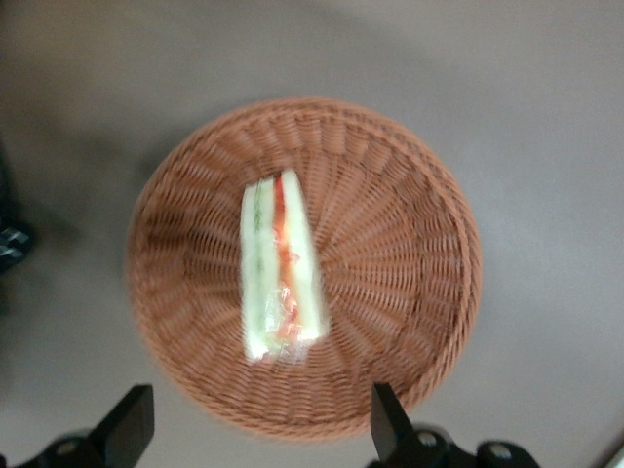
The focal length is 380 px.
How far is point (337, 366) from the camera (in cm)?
35.7
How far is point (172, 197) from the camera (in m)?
0.307
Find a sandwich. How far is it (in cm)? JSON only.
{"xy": [281, 268], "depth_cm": 27.0}
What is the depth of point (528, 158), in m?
0.340
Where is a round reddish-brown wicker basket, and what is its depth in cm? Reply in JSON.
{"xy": [409, 244], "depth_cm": 33.9}
